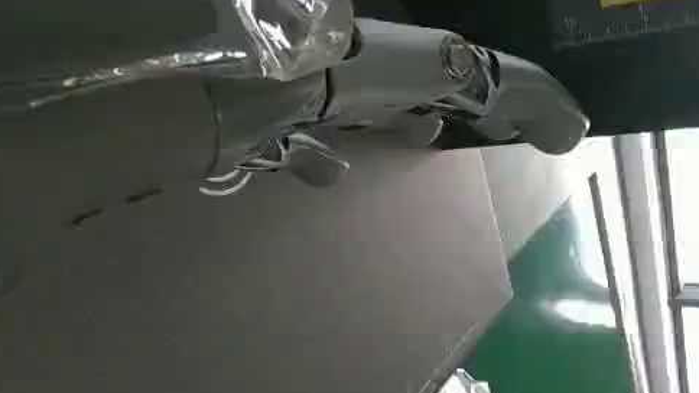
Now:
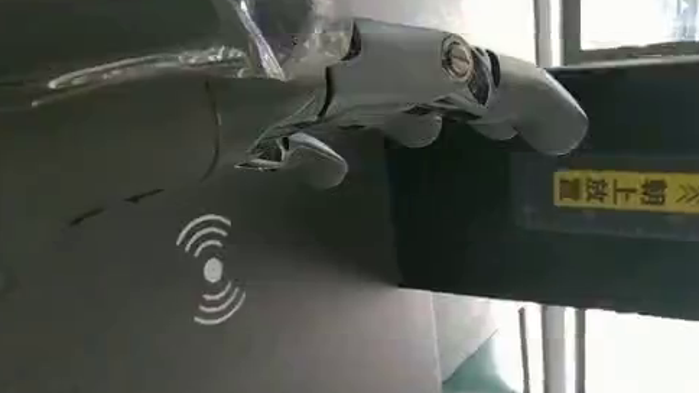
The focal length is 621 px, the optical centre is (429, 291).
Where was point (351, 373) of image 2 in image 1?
[398, 249]
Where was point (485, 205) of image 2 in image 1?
[520, 28]
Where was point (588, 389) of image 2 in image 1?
[681, 275]
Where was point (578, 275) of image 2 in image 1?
[639, 93]
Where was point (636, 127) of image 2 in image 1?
out of view
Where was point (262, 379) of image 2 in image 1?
[290, 255]
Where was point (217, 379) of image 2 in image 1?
[234, 255]
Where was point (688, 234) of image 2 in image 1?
out of view
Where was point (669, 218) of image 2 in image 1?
out of view
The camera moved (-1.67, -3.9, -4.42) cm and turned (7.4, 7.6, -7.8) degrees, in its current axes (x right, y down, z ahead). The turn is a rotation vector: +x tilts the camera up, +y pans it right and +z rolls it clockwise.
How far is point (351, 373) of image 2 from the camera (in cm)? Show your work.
Match in image 1: (398, 249)
Lens distortion: small
Corrected for the turn = (398, 249) rotated by (-7.4, -7.6, 7.8) degrees = (315, 320)
Disparity in y = 320 - 373 = -53 px
Pixels from centre = 320 - 291 = 29 px
Depth = (focal length × move down - pixels from centre × move ahead) / disparity = (621 × (-3.9) - 29 × (-4.42)) / (-53) = (-2421.9 - (-128.18)) / (-53) = -2293.72 / (-53) = 43.3 cm
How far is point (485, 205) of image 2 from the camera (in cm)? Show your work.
Match in image 1: (520, 28)
Lens distortion: small
Corrected for the turn = (520, 28) rotated by (-7.4, -7.6, 7.8) degrees = (463, 129)
Disparity in y = 129 - 205 = -76 px
Pixels from centre = 129 - 291 = -162 px
Depth = (focal length × move down - pixels from centre × move ahead) / disparity = (621 × (-3.9) - (-162) × (-4.42)) / (-76) = (-2421.9 - 716.04) / (-76) = -3137.94 / (-76) = 41.3 cm
